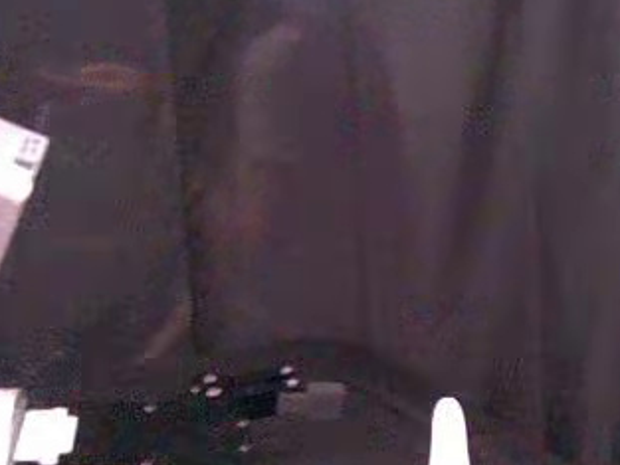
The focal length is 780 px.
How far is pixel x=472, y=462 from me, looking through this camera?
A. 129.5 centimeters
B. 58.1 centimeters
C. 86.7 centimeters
B
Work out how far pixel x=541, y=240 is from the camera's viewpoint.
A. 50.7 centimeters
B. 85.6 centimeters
B
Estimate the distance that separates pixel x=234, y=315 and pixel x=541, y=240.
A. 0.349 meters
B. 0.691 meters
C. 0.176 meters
A
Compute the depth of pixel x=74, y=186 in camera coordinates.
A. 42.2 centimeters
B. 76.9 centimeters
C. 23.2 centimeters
B
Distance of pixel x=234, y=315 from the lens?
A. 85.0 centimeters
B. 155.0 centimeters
A
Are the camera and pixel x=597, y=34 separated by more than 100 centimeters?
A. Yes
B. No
B
